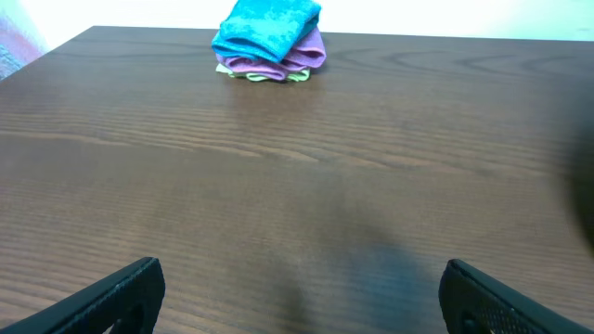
In the plane normal to the approach direction, the tool must move to align with the purple cloth at (306,56) by 0.01 metres to the right and 0.03 metres up.
To line up with the bright blue cloth at (264,26), the gripper must shift left.
The up/down move of the end effector in its own frame that lines it up with the bright blue cloth at (264,26) is 0.07 metres up.
